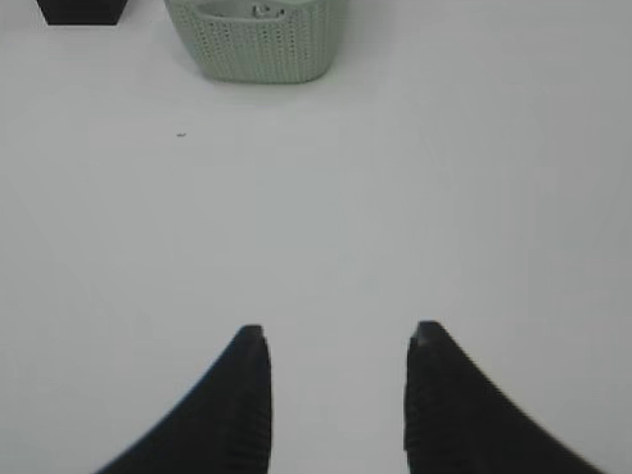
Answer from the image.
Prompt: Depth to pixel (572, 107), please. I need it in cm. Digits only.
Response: 51.6

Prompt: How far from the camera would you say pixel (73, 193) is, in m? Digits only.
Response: 0.491

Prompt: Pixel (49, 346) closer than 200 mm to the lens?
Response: Nope.

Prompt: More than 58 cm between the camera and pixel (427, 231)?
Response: Nope.

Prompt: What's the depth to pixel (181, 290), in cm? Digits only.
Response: 43.3

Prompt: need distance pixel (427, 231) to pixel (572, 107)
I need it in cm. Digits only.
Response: 18.3

